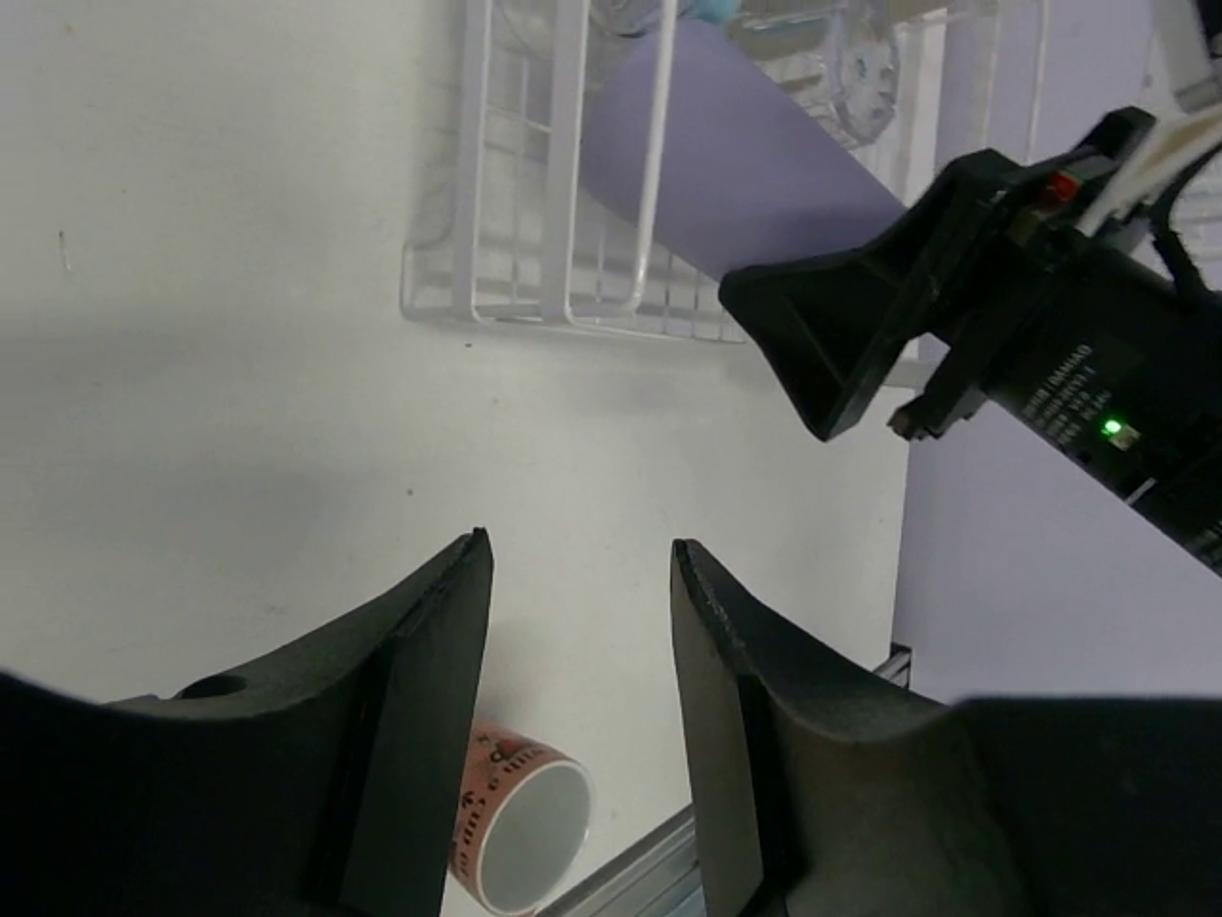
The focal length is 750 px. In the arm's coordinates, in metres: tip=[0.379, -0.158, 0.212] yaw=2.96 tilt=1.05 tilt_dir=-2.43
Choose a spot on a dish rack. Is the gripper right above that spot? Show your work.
Dish rack: at (510, 247)
Going straight down, the gripper lands at: (208, 457)
Gap right in the picture ≈ 0.146 m
Gap up in the picture ≈ 0.093 m
Picture right, in the arm's axes = (cos(yaw), sin(yaw)) = (cos(2.96), sin(2.96)) = (-0.984, 0.181)
Picture up, in the arm's axes = (-sin(yaw), cos(yaw)) = (-0.181, -0.984)
Move = gap right · picture right + gap up · picture up = 0.146 · (-0.984, 0.181) + 0.093 · (-0.181, -0.984) = (-0.160, -0.065) m
Target = tip + move = (0.379, -0.158) + (-0.160, -0.065) = (0.219, -0.223) m
Length of the move = √((-0.160)² + (-0.065)²) = 0.173 m
Lined up (within 0.02 m)? 0.173 ≥ 0.02, so no
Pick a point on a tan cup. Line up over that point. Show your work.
Tan cup: at (541, 841)
Going straight down, the gripper lands at: (208, 457)
Gap right in the picture ≈ 0.113 m
Gap up in the picture ≈ -0.187 m
Picture right, in the arm's axes = (cos(yaw), sin(yaw)) = (cos(2.96), sin(2.96)) = (-0.984, 0.181)
Picture up, in the arm's axes = (-sin(yaw), cos(yaw)) = (-0.181, -0.984)
Move = gap right · picture right + gap up · picture up = 0.113 · (-0.984, 0.181) + (-0.187) · (-0.181, -0.984) = (-0.077, 0.204) m
Target = tip + move = (0.379, -0.158) + (-0.077, 0.204) = (0.302, 0.046) m
Length of the move = √((-0.077)² + 0.204²) = 0.218 m
Lined up before the move (within 0.02 m)? 0.218 ≥ 0.02, so no
